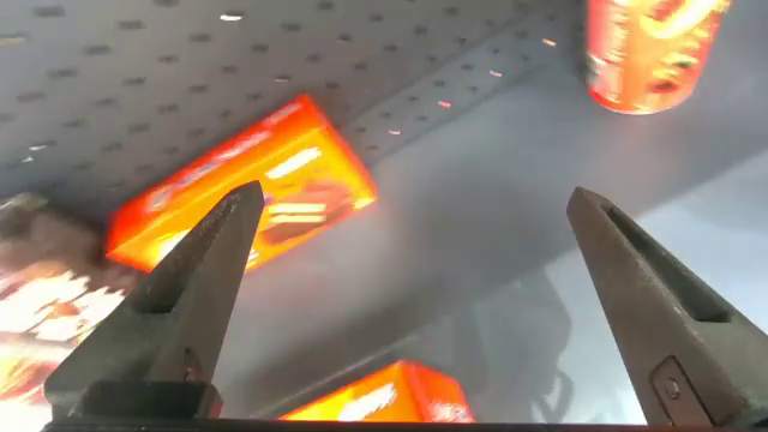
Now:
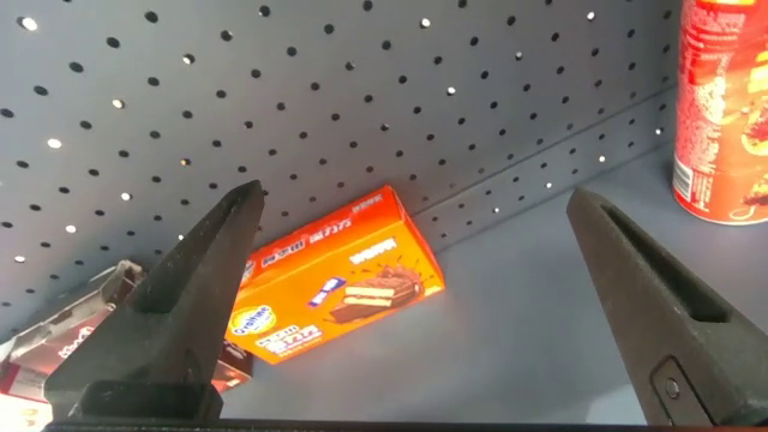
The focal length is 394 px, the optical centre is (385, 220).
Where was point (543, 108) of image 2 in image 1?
[461, 2]
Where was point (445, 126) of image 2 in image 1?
[361, 24]
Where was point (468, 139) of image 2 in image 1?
[387, 39]
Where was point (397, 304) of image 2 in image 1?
[330, 219]
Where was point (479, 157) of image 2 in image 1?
[399, 60]
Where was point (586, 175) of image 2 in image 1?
[510, 78]
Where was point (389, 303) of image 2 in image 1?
[322, 218]
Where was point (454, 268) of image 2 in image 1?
[384, 180]
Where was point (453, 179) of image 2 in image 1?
[375, 85]
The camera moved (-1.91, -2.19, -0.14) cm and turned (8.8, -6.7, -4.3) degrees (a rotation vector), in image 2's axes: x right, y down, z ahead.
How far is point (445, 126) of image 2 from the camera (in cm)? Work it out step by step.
In image 1: (361, 24)
Lens distortion: small
With the camera's turn undone = (361, 24) rotated by (-8.8, 6.7, 4.3) degrees = (419, 95)
Disparity in y = 95 − 126 = -31 px
Pixels from centre = 95 − 220 = -125 px
Depth = (focal length × move down − pixels from centre × move ahead) ÷ disparity = (394 × (-2.19) − (-125) × (-0.14)) ÷ (-31) = (-862.86 − 17.5) ÷ (-31) = -880.36 ÷ (-31) = 28.4 cm
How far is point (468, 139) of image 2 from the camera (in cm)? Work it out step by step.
In image 1: (387, 39)
Lens distortion: small
With the camera's turn undone = (387, 39) rotated by (-8.8, 6.7, 4.3) degrees = (443, 109)
Disparity in y = 109 − 139 = -30 px
Pixels from centre = 109 − 220 = -111 px
Depth = (focal length × move down − pixels from centre × move ahead) ÷ disparity = (394 × (-2.19) − (-111) × (-0.14)) ÷ (-30) = (-862.86 − 15.54) ÷ (-30) = -878.4 ÷ (-30) = 29.3 cm
